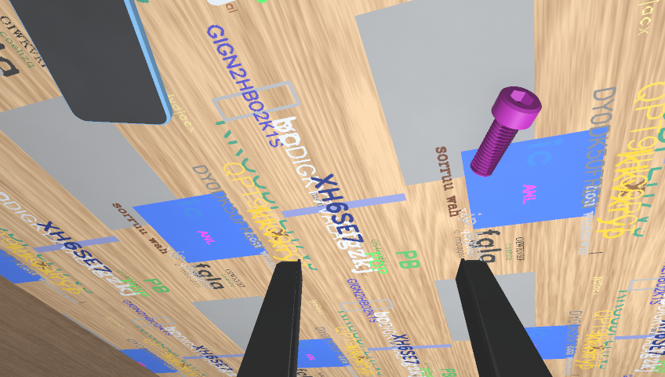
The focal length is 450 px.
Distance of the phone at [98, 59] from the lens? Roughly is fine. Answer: I'd say 27 centimeters.
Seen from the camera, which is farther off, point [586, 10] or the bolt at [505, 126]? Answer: It would be the bolt at [505, 126].
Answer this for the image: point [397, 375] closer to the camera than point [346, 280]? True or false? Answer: False.
